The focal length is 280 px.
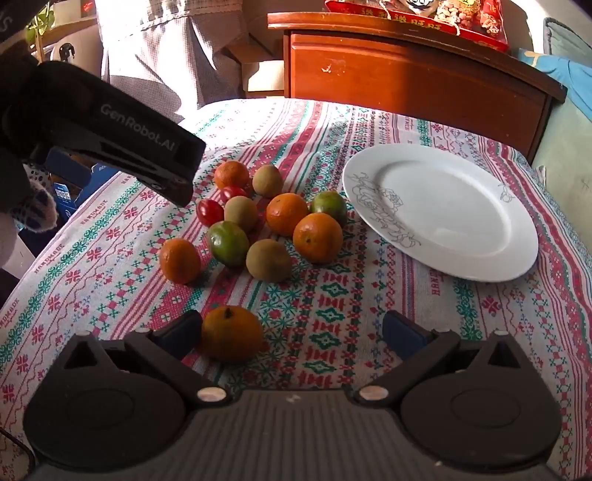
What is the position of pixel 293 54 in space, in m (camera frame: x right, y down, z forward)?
(0.002, -0.312, 0.363)

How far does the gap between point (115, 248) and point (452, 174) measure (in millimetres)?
349

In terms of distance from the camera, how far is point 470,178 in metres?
0.26

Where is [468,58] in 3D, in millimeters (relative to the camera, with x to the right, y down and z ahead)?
(256, -277, 265)

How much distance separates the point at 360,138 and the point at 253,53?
1.705ft

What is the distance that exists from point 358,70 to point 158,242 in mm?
370

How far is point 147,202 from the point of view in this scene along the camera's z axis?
23.9cm

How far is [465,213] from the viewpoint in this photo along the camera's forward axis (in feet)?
0.73

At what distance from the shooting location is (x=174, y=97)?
0.51 meters

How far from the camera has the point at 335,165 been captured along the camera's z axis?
276 mm

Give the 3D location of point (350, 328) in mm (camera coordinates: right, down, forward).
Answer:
(33, 45, 151)

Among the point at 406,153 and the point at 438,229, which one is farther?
the point at 406,153

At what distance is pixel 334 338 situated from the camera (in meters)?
0.15

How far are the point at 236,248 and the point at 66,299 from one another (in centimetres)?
14.2

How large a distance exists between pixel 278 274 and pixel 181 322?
7.1cm

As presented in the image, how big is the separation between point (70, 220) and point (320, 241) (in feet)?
0.84

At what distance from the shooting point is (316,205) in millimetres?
197

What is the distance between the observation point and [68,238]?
7.90 inches

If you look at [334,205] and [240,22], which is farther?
[240,22]

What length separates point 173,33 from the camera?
1.315ft

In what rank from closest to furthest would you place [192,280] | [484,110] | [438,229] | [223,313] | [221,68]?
[223,313], [192,280], [438,229], [484,110], [221,68]

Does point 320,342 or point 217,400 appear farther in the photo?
point 320,342

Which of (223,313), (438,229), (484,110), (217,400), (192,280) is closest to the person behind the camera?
(217,400)
